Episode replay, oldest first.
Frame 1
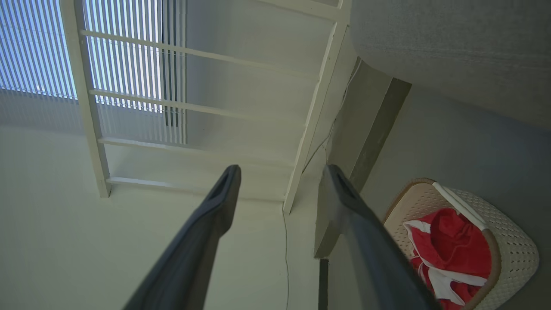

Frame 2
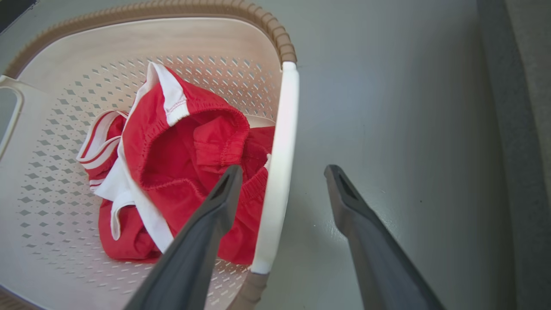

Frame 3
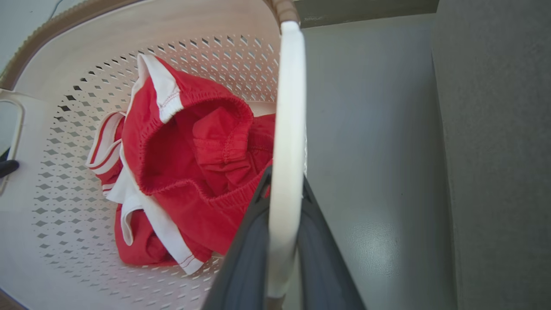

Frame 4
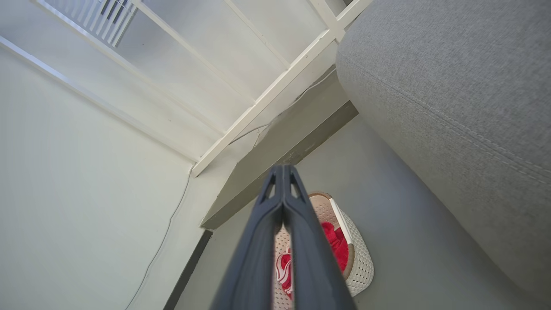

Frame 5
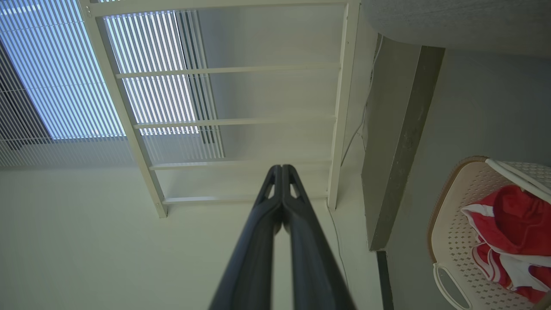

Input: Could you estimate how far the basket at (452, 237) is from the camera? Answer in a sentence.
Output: The picture puts the basket at (452, 237) at a depth of 47 cm.
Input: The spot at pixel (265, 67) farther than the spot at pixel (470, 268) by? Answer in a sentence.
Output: Measured from the camera, the spot at pixel (265, 67) sits behind the spot at pixel (470, 268) by 30 cm.
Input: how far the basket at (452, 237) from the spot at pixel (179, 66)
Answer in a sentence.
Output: The spot at pixel (179, 66) lies at a distance from the basket at (452, 237) of about 100 cm.
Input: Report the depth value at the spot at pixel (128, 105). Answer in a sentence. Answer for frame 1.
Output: As far as I can tell, the spot at pixel (128, 105) is 88 cm from the camera.
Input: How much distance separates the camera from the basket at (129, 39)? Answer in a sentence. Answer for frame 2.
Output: Measured from the camera, the basket at (129, 39) is 19 cm away.
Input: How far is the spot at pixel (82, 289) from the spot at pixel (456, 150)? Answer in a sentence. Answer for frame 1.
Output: The distance of the spot at pixel (82, 289) from the spot at pixel (456, 150) is about 138 cm.
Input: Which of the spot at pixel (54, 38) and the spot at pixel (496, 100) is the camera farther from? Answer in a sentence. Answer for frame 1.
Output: Of the spot at pixel (54, 38) and the spot at pixel (496, 100), the more distant from the viewpoint is the spot at pixel (54, 38).
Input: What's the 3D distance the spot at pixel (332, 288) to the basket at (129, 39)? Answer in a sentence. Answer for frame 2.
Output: The basket at (129, 39) lies at a distance from the spot at pixel (332, 288) of about 31 cm.
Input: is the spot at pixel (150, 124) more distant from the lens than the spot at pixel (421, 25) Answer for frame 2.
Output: no
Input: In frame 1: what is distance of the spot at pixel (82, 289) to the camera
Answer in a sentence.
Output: The picture puts the spot at pixel (82, 289) at a depth of 81 cm.
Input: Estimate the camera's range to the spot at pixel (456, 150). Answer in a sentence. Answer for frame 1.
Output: In camera coordinates, the spot at pixel (456, 150) has a depth of 49 cm.
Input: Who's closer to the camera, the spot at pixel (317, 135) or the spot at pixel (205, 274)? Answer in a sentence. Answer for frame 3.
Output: Looking at the spot at pixel (317, 135) and the spot at pixel (205, 274), the camera sits closer to the spot at pixel (205, 274).
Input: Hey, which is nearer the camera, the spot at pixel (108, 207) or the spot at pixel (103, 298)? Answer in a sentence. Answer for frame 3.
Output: Of the spot at pixel (108, 207) and the spot at pixel (103, 298), the shallower in depth is the spot at pixel (103, 298).
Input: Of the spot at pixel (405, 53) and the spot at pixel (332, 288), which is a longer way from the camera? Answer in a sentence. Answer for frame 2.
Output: Given the spot at pixel (405, 53) and the spot at pixel (332, 288), the farther one from the lens is the spot at pixel (405, 53).
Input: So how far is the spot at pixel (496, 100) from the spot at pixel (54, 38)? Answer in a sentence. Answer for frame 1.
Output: The straight-line distance between the spot at pixel (496, 100) and the spot at pixel (54, 38) is 141 cm.
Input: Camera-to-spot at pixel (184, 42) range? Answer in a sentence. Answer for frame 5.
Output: The camera's distance to the spot at pixel (184, 42) comes out to 77 cm.
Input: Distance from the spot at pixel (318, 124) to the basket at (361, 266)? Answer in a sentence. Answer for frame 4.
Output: In the real scene, the basket at (361, 266) and the spot at pixel (318, 124) are separated by 51 cm, point to point.
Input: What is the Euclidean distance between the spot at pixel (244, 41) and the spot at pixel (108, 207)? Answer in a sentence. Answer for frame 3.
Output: From the spot at pixel (244, 41) to the spot at pixel (108, 207) it is 25 cm.
